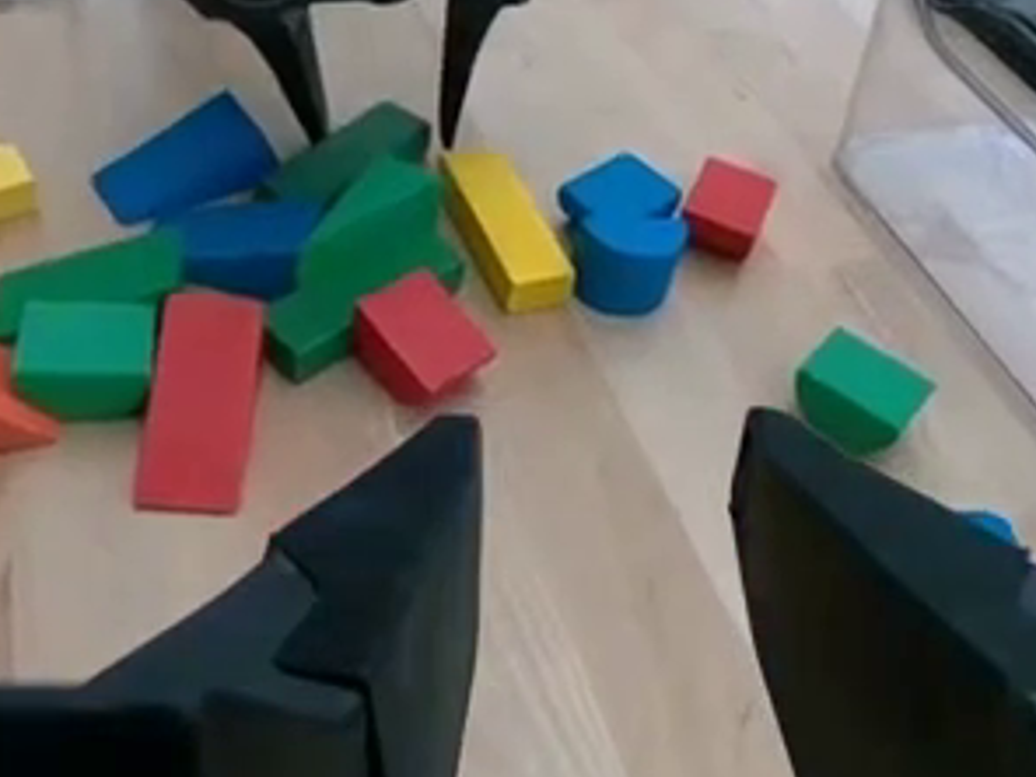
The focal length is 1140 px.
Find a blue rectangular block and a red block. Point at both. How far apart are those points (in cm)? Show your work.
Blue rectangular block: pixel (201, 162), depth ~ 41.6 cm
Red block: pixel (201, 421), depth ~ 33.0 cm
Offset in the image plane ~ 8.6 cm
Depth offset = 41.6 - 33.0 = 8.6 cm
Straight-line distance = sqrt(offset in the image plane**2 + depth offset**2) = sqrt(8.6**2 + 8.6**2) = 12.2 cm
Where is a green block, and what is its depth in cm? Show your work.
Pixel: (862, 393)
Edges: (807, 363), (907, 427)
Apparent size = sqrt((907 - 807)**2 + (427 - 363)**2) = 119 px
Actual size ~ 3.7 cm
Depth = focal length * actual size / apparent size = 1140 * 3.7 / 119 = 35.4 cm
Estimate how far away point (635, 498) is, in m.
0.350
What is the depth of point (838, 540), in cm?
8.1
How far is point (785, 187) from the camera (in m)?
0.484
